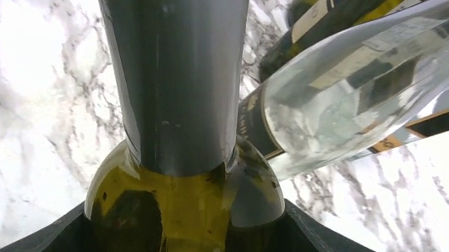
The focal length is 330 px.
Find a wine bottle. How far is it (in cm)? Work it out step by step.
Position in the image: (349, 90)
Edges: (343, 31), (393, 131)
Size in pixels = √((393 - 343)² + (131 - 31)²) = 112 px
Actual size ≈ 6.7 cm
Distance from the camera = focal length · actual size / size in pixels = 330 · 6.7 / 112 = 19.7 cm
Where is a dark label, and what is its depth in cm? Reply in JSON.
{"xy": [254, 128], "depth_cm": 25.5}
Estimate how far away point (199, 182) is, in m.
0.086
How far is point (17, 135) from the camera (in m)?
0.271
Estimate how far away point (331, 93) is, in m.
0.196
